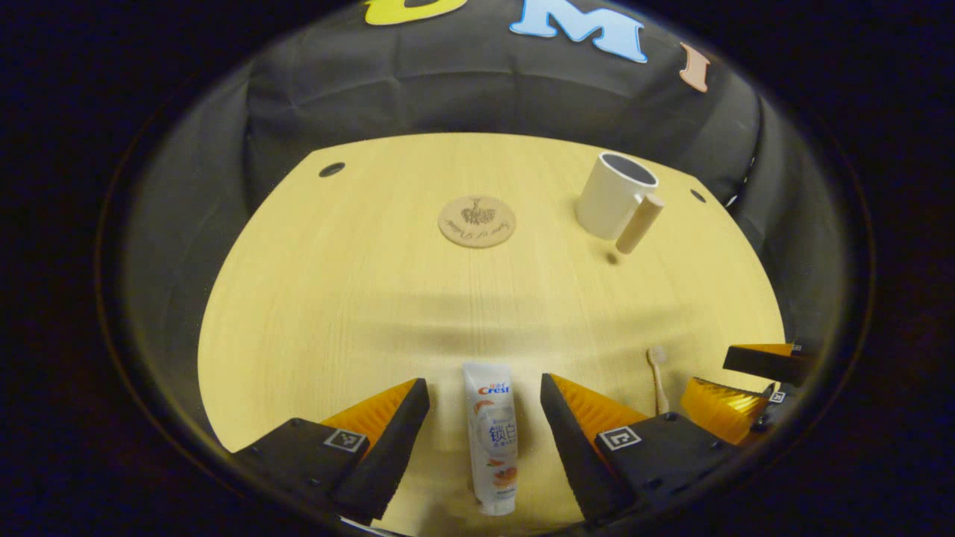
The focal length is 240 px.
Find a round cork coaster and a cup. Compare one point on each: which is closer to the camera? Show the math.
Round cork coaster: at (475, 221), depth ≈ 27.9 cm
Cup: at (621, 181), depth ≈ 21.2 cm
Compare the depths: 21.2 < 27.9
Closer: cup
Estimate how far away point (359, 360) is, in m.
0.179
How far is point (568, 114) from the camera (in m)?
0.482
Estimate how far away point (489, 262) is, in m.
0.246
